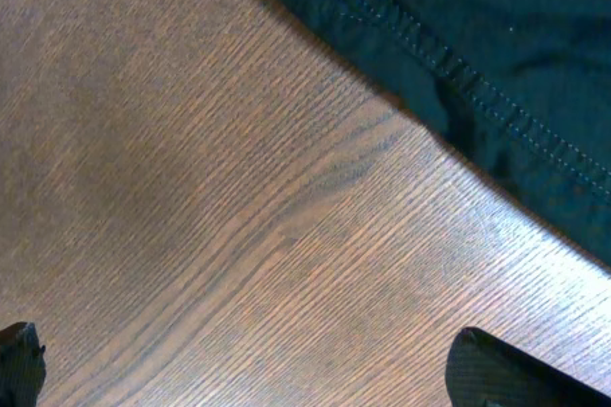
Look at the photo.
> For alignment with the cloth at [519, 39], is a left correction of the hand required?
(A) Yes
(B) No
B
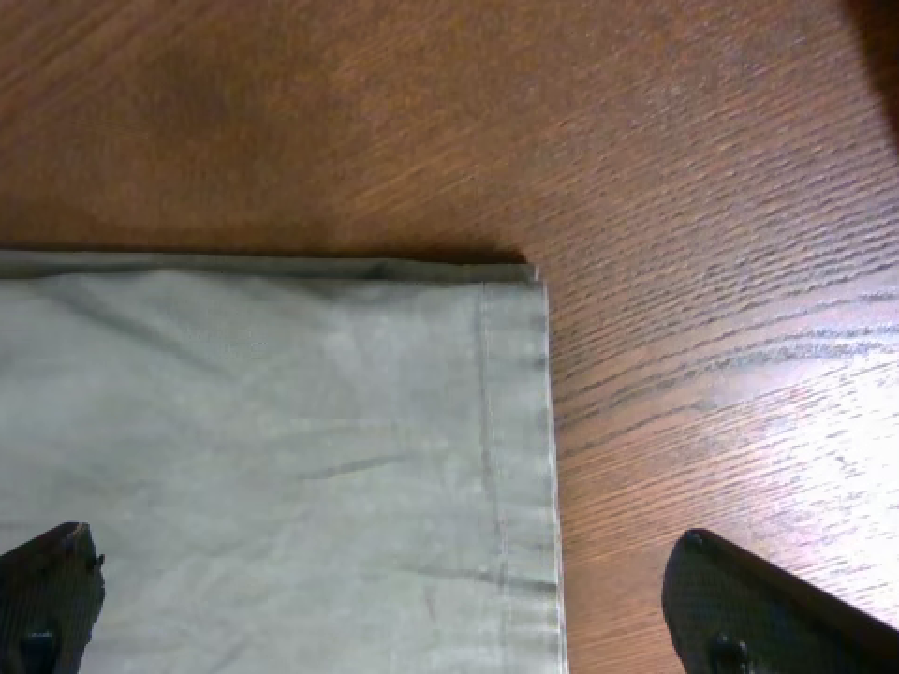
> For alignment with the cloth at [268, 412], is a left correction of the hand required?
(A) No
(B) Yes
B
